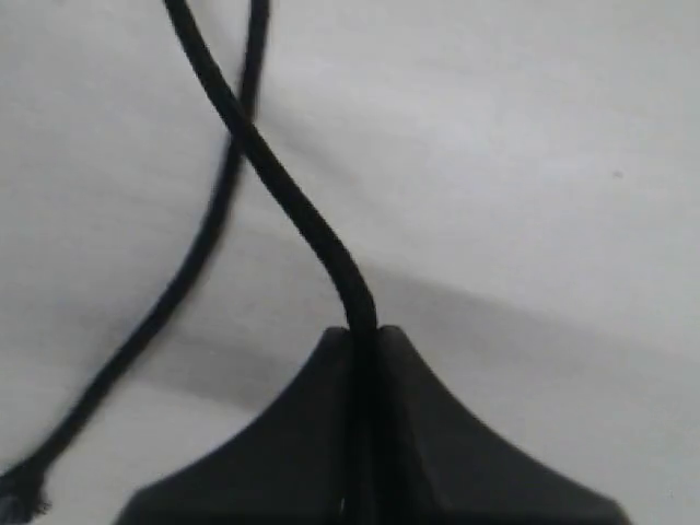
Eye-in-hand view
1. Find the depth of the spot at pixel <244, 137>.
133 millimetres
2. What's nearer the camera in this picture, the spot at pixel <16, 290> or the spot at pixel <395, 391>?
The spot at pixel <395, 391>
3. Estimate how far from the lens the spot at pixel <120, 342> is.
199 millimetres
4. how far is it the spot at pixel <244, 137> to the spot at pixel <395, 391>
75 millimetres
5. What's the depth of the spot at pixel <502, 219> in this frame?
204 millimetres
6. camera to the spot at pixel <388, 26> distance pls
189 millimetres
7. Please tell me the depth of the spot at pixel <481, 477> as seen from the camera.
62 millimetres
8. Please give distance of the spot at pixel <481, 477> from the spot at pixel <120, 342>.
169 millimetres
